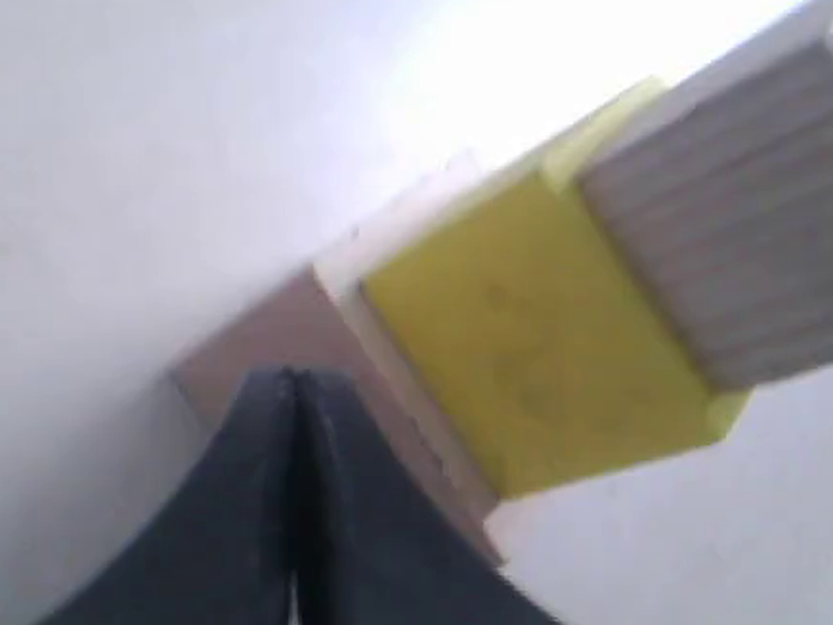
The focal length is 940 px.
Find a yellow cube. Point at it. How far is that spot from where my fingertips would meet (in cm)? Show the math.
Where the fingertips would meet: at (307, 439), depth ~ 12.0 cm
Yellow cube: at (541, 346), depth ~ 19.0 cm
Ahead = object depth - fingertip depth = 19.0 - 12.0 = 7.0 cm
Right of the fingertips ~ 4.8 cm
Down from the fingertips ~ 0.0 cm
Straight-line distance = sqrt(ahead**2 + right**2 + down**2) = sqrt(7.0**2 + 4.8**2 + 0.0**2) = 8.5 cm
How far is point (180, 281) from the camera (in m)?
0.29
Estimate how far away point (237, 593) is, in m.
0.07
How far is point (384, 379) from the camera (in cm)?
21.3
